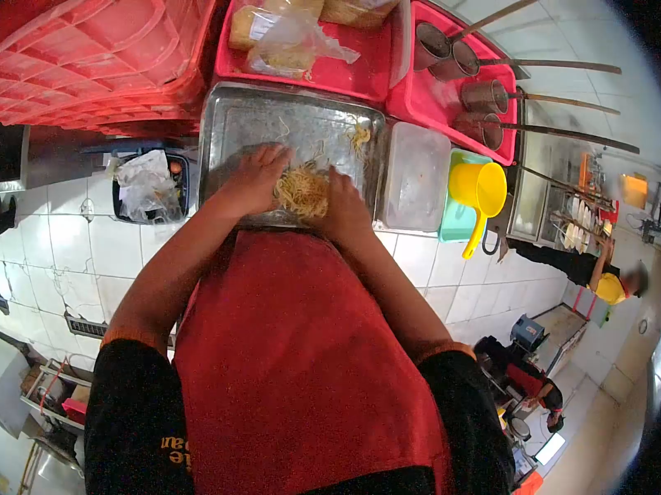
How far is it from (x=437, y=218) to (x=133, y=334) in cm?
64.7

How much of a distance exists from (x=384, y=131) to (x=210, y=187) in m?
0.391

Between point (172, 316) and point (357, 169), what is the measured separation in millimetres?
468

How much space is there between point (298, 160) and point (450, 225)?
47.0 cm

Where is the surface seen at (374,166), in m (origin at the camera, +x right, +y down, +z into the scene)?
(0.100, -0.180, 0.545)

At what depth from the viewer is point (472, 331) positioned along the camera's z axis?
2.393m

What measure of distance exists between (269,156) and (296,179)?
7.5 centimetres

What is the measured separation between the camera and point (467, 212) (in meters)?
0.706

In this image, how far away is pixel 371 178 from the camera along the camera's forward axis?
1.812 feet

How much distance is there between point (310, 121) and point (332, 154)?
0.086 metres

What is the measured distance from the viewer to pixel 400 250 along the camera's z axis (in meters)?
1.738

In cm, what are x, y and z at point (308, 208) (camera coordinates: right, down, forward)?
(-4.5, -8.0, 51.8)

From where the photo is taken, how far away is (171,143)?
0.727 m

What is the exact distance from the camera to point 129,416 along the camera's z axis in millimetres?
199

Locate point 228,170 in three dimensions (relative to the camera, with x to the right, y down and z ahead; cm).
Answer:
(-20.4, -15.7, 47.0)

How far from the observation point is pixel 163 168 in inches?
29.44

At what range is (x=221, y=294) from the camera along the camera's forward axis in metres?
0.296

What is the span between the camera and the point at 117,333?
8.24 inches
